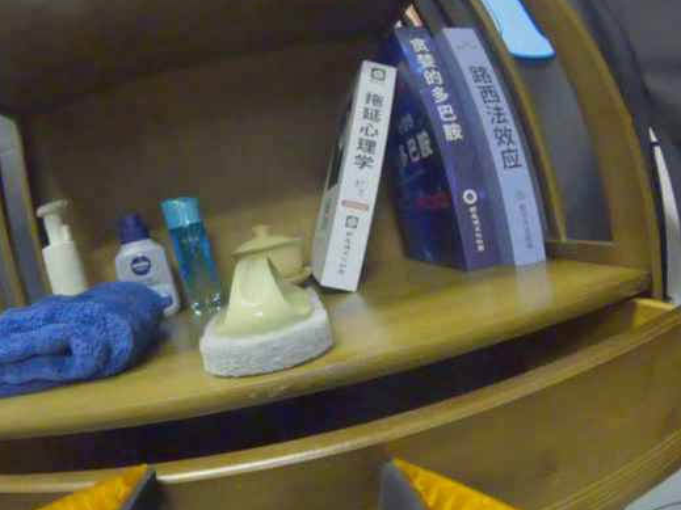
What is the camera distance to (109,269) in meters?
0.502

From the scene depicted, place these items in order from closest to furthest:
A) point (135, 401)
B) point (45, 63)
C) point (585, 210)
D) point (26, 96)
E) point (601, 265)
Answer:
point (135, 401)
point (601, 265)
point (45, 63)
point (26, 96)
point (585, 210)

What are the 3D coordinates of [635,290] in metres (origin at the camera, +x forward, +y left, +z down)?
(0.233, -0.195, 0.018)

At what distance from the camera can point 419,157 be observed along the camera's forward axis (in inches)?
15.81

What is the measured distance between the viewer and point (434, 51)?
1.144ft

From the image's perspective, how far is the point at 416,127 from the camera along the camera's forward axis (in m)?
0.383

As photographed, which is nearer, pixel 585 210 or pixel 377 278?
pixel 377 278

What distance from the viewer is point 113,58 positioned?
1.387 feet

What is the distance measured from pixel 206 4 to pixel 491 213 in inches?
14.74

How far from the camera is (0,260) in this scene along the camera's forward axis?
36.4 centimetres

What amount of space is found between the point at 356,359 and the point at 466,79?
0.928 feet

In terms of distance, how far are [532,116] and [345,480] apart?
0.339 metres

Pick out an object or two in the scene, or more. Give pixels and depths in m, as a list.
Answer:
- countertop (419, 325): 0.242 m
- white sponge (265, 319): 0.210 m
- blue towel (38, 340): 0.219 m
- wooden drawer (341, 476): 0.134 m

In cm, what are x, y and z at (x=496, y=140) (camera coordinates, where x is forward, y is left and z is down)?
(33.3, -13.2, -11.1)

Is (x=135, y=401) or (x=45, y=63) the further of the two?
(x=45, y=63)

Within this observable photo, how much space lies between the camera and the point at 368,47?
55.1 cm

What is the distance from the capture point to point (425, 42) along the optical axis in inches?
13.71

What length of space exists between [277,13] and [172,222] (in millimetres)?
313
